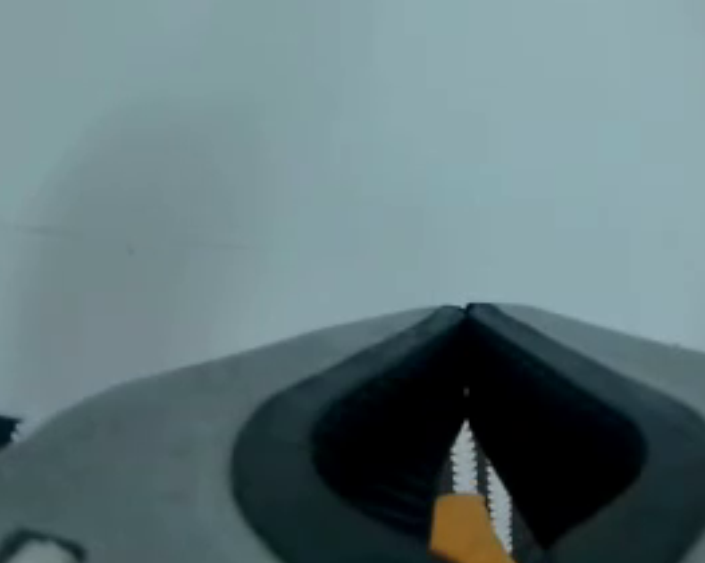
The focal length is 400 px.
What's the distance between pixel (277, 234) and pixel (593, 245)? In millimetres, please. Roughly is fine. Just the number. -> 639
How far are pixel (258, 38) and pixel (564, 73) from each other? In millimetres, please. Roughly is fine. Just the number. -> 576
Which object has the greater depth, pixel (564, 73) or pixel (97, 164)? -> pixel (564, 73)
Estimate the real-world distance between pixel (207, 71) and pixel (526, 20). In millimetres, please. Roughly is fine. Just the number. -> 565
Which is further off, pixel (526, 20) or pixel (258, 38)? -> pixel (526, 20)
